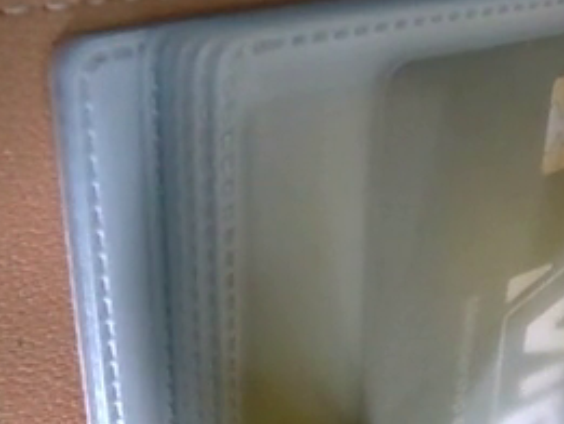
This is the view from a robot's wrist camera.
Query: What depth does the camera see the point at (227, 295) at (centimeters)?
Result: 7.3 cm from the camera.
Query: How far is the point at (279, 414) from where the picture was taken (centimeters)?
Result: The depth is 8.2 cm.
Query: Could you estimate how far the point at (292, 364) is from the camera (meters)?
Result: The point at (292, 364) sits about 0.080 m away.
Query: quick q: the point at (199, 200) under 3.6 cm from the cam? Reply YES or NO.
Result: NO
